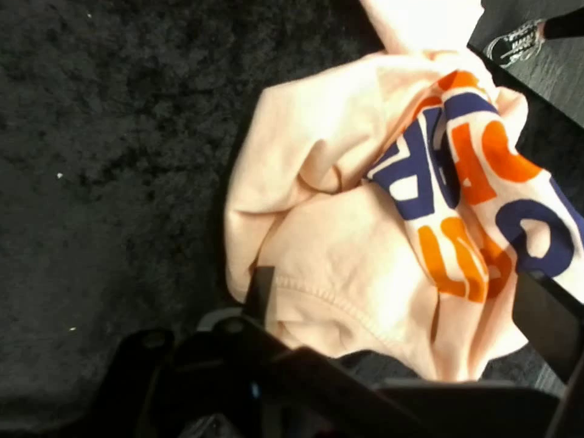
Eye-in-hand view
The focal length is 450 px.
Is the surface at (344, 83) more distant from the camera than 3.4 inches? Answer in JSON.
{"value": true}
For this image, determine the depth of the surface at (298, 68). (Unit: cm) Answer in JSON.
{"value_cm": 23.7}
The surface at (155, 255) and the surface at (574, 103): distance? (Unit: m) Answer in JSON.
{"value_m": 1.609}
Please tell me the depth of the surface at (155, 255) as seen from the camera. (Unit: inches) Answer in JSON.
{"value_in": 9.0}
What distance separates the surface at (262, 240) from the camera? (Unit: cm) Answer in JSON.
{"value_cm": 21.8}
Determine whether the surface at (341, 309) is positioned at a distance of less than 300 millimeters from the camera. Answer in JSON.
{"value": true}
